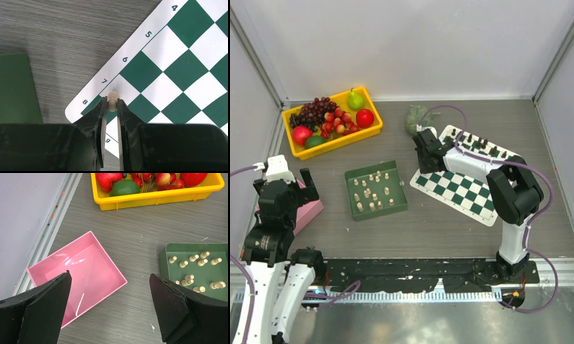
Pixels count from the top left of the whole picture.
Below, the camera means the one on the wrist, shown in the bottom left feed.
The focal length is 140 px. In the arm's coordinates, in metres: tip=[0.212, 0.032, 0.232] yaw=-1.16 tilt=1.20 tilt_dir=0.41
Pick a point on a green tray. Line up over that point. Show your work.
Green tray: pixel (164, 260)
Spot straight below the gripper: (112, 290)
Offset right in the picture: about 0.128 m
Offset up in the picture: about 0.076 m
Picture right, in the arm's axes = (cos(yaw), sin(yaw)) = (cos(-1.16), sin(-1.16)) = (0.399, -0.917)
Picture up, in the arm's axes = (-sin(yaw), cos(yaw)) = (0.917, 0.399)
Move = offset right * picture right + offset up * picture up = 0.128 * (0.399, -0.917) + 0.076 * (0.917, 0.399) = (0.121, -0.087) m
Goal = tip + move = (0.212, 0.032) + (0.121, -0.087) = (0.333, -0.055) m
Distance to move = sqrt(0.121^2 + (-0.087)^2) = 0.149 m
Lined up before the move (within 0.02 m)? 0.149 >= 0.02, so no
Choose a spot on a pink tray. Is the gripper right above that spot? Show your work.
Pink tray: pixel (76, 280)
Spot straight below the gripper: (112, 290)
Offset right in the picture: about -0.093 m
Offset up in the picture: about 0.034 m
Picture right, in the arm's axes = (cos(yaw), sin(yaw)) = (cos(-1.16), sin(-1.16)) = (0.399, -0.917)
Picture up, in the arm's axes = (-sin(yaw), cos(yaw)) = (0.917, 0.399)
Move = offset right * picture right + offset up * picture up = -0.093 * (0.399, -0.917) + 0.034 * (0.917, 0.399) = (-0.006, 0.099) m
Goal = tip + move = (0.212, 0.032) + (-0.006, 0.099) = (0.206, 0.131) m
Distance to move = sqrt((-0.006)^2 + 0.099^2) = 0.099 m
Lined up (within 0.02 m)? 0.099 >= 0.02, so no
